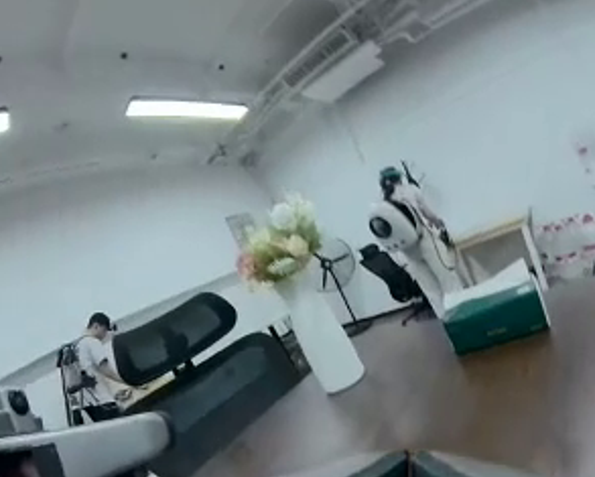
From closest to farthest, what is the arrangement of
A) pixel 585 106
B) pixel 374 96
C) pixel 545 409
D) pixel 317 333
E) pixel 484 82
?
pixel 545 409
pixel 317 333
pixel 585 106
pixel 484 82
pixel 374 96

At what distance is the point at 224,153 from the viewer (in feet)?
14.26

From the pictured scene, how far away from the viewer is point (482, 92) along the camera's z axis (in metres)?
2.61

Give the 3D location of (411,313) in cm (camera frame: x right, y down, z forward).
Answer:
(126.3, 84.9, 326.8)

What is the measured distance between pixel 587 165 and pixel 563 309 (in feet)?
9.11

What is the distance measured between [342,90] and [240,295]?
2745mm

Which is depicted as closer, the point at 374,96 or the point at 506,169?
the point at 506,169

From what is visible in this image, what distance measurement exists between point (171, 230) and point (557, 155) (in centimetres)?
422.9

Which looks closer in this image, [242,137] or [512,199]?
[512,199]

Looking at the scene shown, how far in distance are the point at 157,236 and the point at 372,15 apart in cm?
322.7

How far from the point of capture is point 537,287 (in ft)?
1.10

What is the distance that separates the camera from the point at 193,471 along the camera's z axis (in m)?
0.68

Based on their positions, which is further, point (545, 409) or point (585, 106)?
point (585, 106)

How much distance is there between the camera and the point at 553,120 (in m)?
2.16

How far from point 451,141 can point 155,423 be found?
3.39 metres

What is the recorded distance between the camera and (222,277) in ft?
13.26

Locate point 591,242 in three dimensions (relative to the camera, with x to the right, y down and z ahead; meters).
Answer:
(2.415, -0.083, 1.814)

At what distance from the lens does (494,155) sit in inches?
102.74

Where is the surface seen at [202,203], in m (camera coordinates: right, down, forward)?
(-1.235, -0.453, 4.248)

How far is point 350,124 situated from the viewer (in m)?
3.74

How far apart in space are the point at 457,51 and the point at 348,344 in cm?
337.5

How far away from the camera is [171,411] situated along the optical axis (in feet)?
2.54

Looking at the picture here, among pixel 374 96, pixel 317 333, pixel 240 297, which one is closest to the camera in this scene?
pixel 317 333
